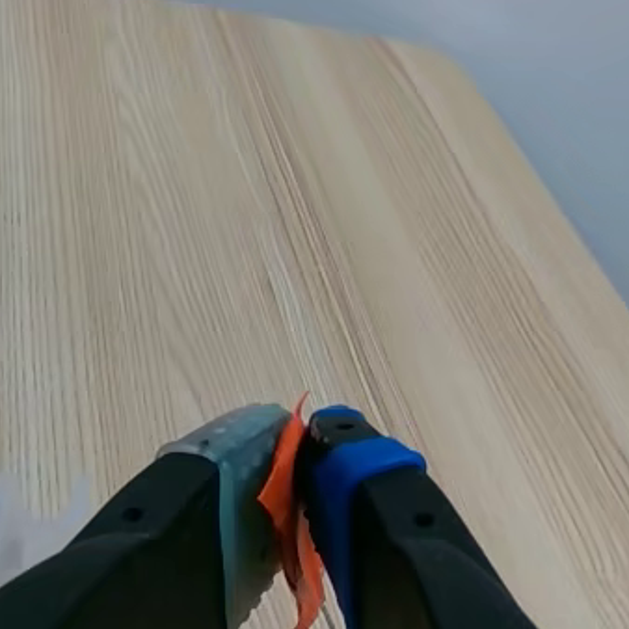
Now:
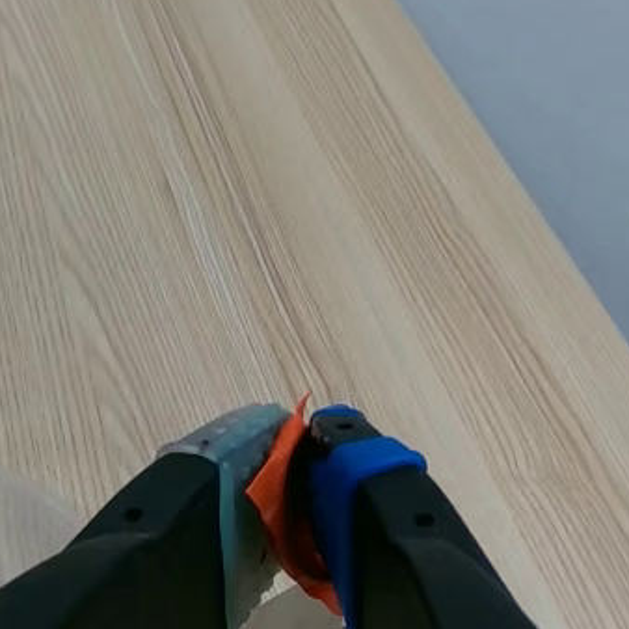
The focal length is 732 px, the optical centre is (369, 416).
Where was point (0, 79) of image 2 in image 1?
[122, 182]
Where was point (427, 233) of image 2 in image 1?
[515, 330]
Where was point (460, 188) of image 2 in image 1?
[548, 285]
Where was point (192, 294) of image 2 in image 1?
[289, 389]
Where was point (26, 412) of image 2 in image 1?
hidden
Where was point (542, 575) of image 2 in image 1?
out of view
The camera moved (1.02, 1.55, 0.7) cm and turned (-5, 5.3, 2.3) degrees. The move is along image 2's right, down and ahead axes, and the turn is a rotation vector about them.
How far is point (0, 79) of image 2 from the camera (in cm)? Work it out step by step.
Match in image 1: (122, 182)
Lens distortion: too large to triangulate
Depth ≈ 37.8 cm
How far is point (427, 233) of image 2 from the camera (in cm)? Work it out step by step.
Match in image 1: (515, 330)
Lens distortion: small
With the camera's turn undone = (515, 330) rotated by (5, -5.3, -2.3) degrees = (442, 262)
Disparity in y = 262 - 233 = 29 px
Pixels from centre = 262 - 416 = -154 px
Depth = (focal length · move down - pixels from centre · move ahead) / disparity = (732 · 1.55 - (-154) · 0.7) / 29 = (1134.6 - (-107.8)) / 29 = 1242.4 / 29 = 42.8 cm
